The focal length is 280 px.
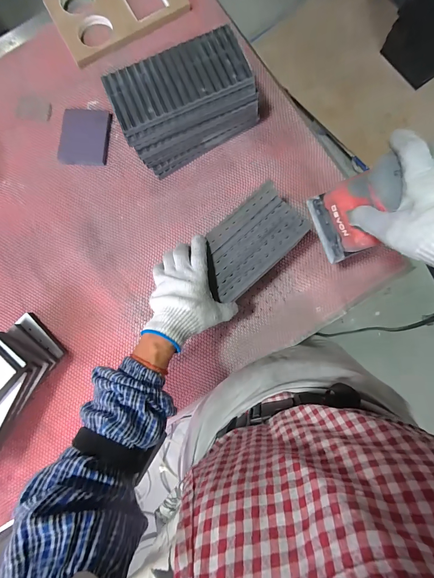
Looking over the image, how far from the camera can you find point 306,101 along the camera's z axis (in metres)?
1.22

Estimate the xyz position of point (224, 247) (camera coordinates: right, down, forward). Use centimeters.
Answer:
(1.2, -6.7, 44.8)

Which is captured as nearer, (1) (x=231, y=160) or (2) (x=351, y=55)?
(1) (x=231, y=160)

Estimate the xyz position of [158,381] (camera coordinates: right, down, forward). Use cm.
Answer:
(-7.1, 11.3, 33.8)

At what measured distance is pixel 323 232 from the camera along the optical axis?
0.41 m

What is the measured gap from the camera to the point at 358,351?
1.51m

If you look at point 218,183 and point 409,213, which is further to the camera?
point 218,183

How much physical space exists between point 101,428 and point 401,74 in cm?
167.0

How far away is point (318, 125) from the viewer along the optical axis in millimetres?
1207

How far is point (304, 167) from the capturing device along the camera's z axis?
570mm

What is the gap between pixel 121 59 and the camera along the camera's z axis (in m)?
0.63

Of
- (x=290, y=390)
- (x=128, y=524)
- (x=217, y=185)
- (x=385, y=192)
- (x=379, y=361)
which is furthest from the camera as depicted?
(x=379, y=361)

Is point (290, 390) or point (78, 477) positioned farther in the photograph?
point (290, 390)

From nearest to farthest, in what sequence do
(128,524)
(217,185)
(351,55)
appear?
(128,524)
(217,185)
(351,55)

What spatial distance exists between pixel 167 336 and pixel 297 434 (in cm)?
19.1

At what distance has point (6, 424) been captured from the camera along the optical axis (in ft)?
1.51

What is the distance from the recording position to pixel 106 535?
9.14 inches

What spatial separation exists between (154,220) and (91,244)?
14.2 centimetres

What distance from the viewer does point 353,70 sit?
3.846ft

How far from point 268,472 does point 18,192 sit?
70.5 centimetres

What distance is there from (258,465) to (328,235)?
0.32 m

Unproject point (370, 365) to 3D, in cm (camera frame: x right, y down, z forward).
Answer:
(81.5, 40.6, 147.2)

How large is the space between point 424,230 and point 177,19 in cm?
71.9
